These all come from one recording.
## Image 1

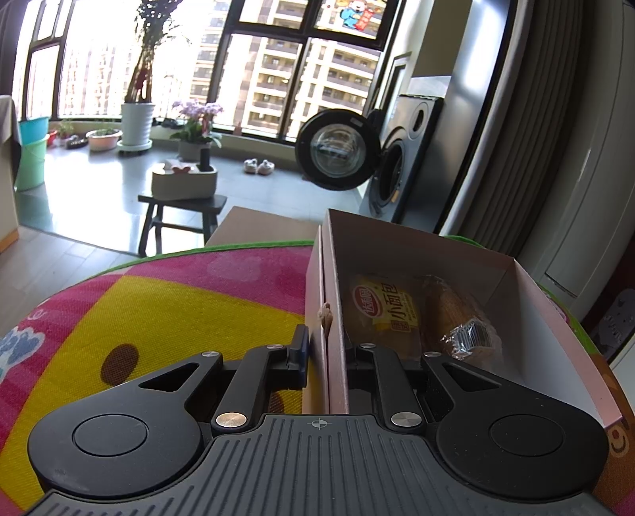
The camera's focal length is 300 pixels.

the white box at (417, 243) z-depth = 23.5 centimetres
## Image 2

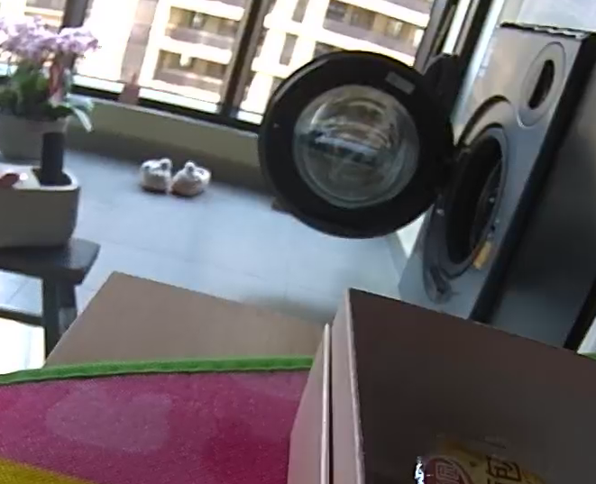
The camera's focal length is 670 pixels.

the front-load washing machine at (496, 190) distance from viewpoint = 138.9 centimetres
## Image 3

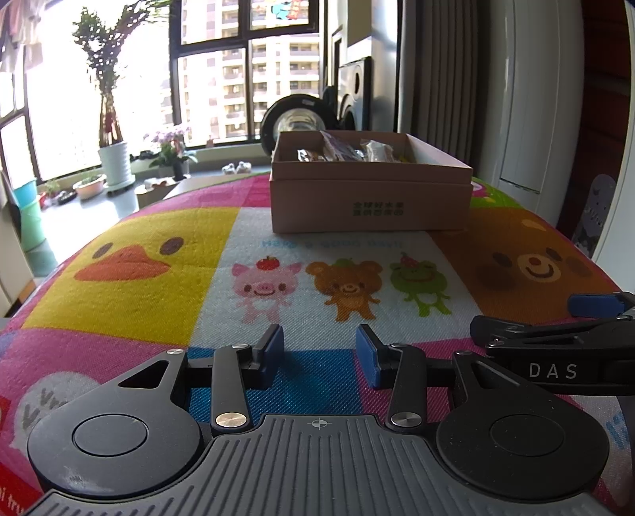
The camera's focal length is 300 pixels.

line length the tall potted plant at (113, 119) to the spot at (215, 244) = 266.6 centimetres
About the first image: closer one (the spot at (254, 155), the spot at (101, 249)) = The spot at (101, 249)
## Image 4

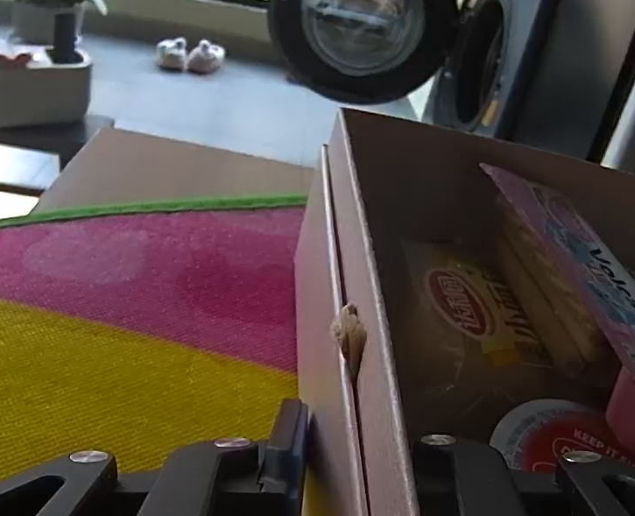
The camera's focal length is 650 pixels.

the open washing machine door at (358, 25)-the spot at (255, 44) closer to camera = The open washing machine door at (358, 25)
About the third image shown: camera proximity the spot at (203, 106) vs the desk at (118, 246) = The desk at (118, 246)
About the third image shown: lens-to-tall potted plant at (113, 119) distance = 188.8 centimetres
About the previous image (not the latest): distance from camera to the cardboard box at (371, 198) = 27.2 centimetres
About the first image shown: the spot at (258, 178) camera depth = 204.3 centimetres
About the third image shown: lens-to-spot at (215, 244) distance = 27.0 centimetres
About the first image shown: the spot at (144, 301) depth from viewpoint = 18.5 centimetres
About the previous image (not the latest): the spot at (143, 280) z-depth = 22.4 centimetres
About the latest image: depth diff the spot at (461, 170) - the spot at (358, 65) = -147.2 centimetres
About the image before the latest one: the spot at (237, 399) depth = 7.0 centimetres
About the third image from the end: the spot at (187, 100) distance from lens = 271.9 centimetres
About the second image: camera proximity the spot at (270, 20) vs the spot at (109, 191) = The spot at (109, 191)
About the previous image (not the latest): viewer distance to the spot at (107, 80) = 168.1 centimetres
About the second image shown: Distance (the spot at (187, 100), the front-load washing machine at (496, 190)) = 165.4 centimetres
